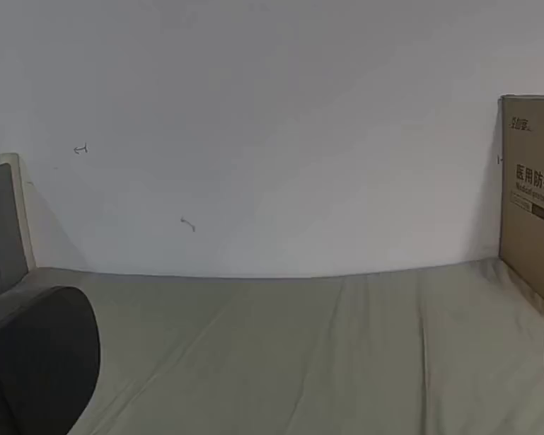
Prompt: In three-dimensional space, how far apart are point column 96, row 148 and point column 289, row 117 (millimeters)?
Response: ~589 mm

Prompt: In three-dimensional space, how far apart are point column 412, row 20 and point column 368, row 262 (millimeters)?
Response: ~702 mm

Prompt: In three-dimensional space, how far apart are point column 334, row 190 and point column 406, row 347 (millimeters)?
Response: ~485 mm

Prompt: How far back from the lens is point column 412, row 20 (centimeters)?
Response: ~94.6 cm

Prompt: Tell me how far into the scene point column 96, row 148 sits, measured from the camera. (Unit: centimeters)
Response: ~113.7 cm

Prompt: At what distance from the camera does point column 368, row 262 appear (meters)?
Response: ~1.158 m

